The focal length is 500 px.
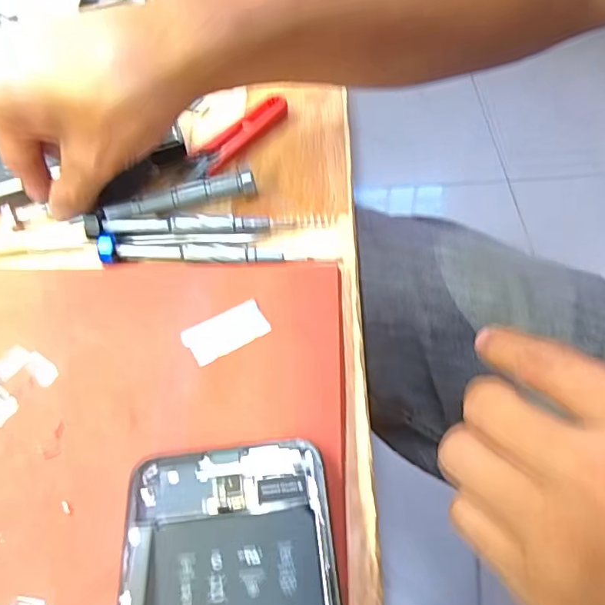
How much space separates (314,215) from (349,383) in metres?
0.110

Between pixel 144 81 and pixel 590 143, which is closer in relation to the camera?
pixel 144 81

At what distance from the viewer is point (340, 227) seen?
286mm

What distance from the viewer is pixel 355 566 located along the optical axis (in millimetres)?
183

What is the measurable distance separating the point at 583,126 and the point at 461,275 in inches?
45.03

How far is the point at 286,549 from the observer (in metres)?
0.177

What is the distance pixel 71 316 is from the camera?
248mm

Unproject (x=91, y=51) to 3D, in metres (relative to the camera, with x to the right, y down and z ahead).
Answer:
(-0.093, -0.111, 0.222)

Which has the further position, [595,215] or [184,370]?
[595,215]

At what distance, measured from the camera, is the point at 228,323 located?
0.797 ft

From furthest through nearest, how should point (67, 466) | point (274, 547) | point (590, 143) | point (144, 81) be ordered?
1. point (590, 143)
2. point (144, 81)
3. point (67, 466)
4. point (274, 547)

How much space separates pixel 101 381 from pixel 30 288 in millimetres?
75

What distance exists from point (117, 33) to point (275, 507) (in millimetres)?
210

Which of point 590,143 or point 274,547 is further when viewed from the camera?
point 590,143

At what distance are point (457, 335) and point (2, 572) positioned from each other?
0.919 ft

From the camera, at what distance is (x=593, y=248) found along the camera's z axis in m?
1.318

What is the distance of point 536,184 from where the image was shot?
1.300 metres

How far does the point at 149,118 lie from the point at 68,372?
12.5 cm

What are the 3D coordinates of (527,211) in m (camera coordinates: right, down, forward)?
(0.596, -0.239, 1.323)

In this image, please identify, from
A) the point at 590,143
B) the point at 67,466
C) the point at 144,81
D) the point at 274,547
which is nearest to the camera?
the point at 274,547

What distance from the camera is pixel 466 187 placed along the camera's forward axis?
4.321 ft

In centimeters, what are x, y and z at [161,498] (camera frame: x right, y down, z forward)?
(-5.6, 7.7, 19.3)

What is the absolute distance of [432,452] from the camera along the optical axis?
391 mm
